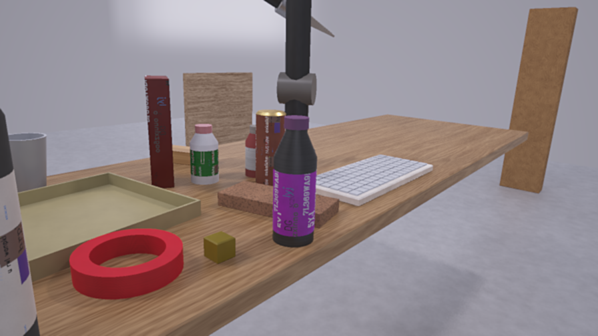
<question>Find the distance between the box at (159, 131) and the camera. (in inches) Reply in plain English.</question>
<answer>Estimated at 26.7 inches.</answer>
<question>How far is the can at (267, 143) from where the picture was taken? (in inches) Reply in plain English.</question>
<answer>The can at (267, 143) sits about 27.6 inches away.</answer>
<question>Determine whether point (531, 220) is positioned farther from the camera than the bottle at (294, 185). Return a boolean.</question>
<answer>true</answer>
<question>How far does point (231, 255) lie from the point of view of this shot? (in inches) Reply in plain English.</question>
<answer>Its depth is about 18.5 inches.</answer>
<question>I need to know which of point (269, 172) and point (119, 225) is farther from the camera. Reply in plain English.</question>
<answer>Point (269, 172) is more distant.</answer>
